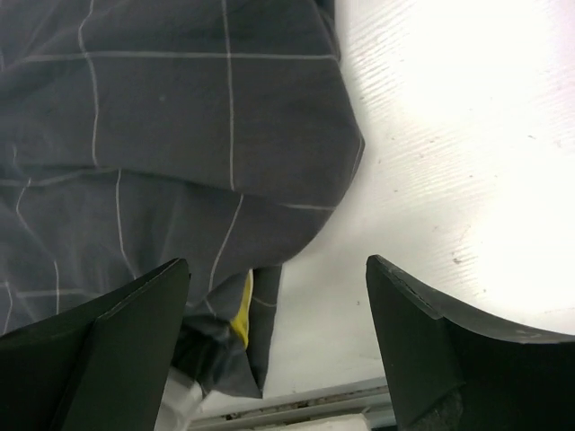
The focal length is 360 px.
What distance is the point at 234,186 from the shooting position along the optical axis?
0.24 meters

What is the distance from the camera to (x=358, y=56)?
0.27 m

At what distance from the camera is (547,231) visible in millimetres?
253

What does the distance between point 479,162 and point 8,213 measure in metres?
0.36

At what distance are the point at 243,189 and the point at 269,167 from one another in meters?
0.02

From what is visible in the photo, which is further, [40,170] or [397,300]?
[40,170]

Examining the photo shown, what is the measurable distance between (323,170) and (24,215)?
23.7cm

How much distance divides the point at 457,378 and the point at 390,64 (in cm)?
24.5

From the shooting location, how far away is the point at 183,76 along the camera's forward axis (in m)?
0.23

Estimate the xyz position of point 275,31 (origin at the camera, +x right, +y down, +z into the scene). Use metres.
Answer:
(-0.009, -0.122, 0.231)

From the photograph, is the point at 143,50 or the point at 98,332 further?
the point at 143,50

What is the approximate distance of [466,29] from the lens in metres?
0.24

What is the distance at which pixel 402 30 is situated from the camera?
254mm

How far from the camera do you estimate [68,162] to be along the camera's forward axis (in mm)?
256

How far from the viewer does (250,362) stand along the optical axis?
0.34 metres

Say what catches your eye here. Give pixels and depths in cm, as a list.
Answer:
- pillowcase (180, 135): 24.0 cm

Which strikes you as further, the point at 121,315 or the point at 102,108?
the point at 102,108

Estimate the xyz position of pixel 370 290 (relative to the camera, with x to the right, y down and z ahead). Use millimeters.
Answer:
(33, 29, 142)
